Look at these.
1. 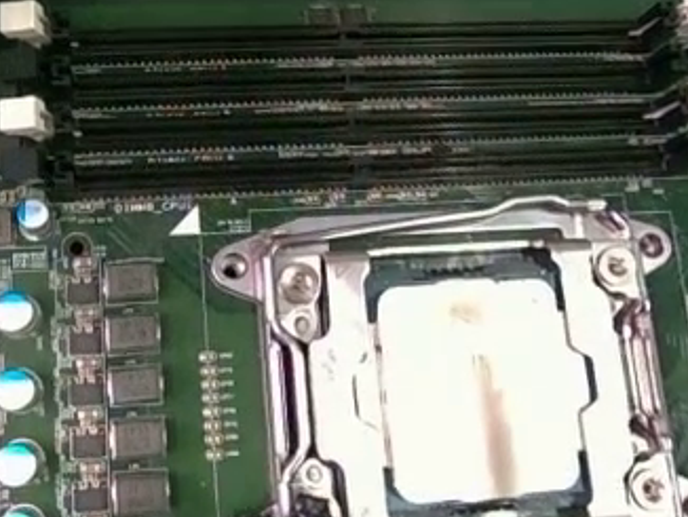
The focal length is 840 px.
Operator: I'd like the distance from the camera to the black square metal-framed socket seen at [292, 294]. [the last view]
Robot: approximately 17.3 centimetres
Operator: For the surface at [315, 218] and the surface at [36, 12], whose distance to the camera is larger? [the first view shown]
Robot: the surface at [315, 218]
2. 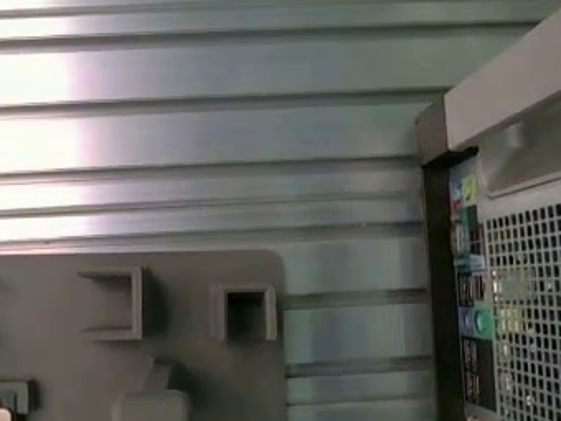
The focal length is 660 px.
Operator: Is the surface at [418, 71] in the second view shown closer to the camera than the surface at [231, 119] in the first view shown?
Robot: no
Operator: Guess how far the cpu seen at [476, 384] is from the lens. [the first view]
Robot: approximately 17.6 centimetres
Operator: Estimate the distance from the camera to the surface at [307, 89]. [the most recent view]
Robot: approximately 40.0 centimetres
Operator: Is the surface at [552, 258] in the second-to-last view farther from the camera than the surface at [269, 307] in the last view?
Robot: no
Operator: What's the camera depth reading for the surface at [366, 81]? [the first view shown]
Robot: approximately 18.8 centimetres
